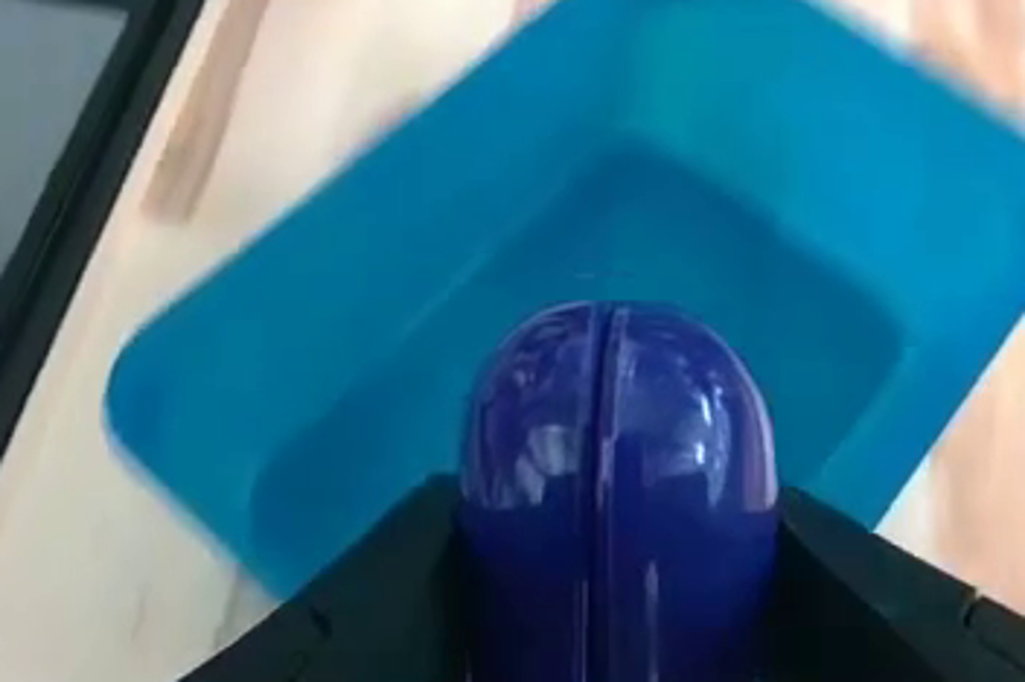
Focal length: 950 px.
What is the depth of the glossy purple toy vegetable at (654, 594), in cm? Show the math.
Physical size ≈ 2.5 cm
Endpoints: (473, 591), (761, 596)
Size in pixels = √((761 - 473)² + (596 - 591)²) = 288 px
Distance from the camera = focal length × physical size / size in pixels = 950 × 2.5 / 288 = 8.2 cm
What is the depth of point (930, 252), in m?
0.251
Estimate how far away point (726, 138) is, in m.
0.275
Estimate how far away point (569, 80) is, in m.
0.250
